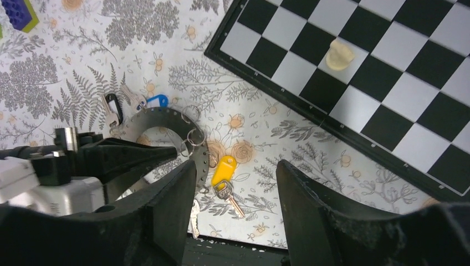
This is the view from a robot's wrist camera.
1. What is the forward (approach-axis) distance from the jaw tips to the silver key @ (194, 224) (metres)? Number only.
0.033
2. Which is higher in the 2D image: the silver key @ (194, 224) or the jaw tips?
the jaw tips
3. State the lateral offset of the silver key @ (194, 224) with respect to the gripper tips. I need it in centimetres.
left by 5.6
